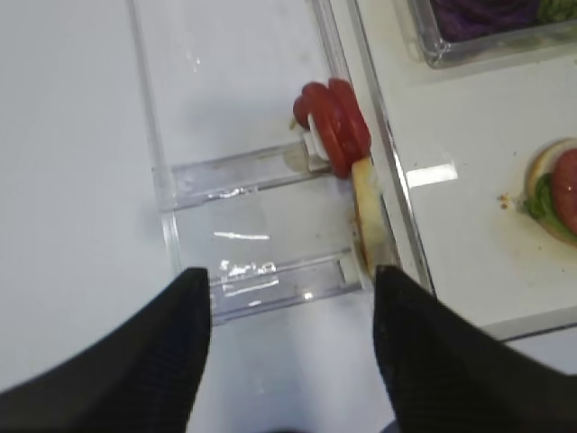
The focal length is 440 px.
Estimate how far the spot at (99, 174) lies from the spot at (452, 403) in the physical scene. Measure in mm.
About 368mm.
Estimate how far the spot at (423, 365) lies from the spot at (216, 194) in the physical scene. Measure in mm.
About 307mm.
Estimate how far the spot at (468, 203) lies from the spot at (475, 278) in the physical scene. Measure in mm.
About 61mm.
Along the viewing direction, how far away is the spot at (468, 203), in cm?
About 36.8cm.
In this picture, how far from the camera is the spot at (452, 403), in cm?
About 7.0cm.
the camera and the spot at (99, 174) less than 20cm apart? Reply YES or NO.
NO.
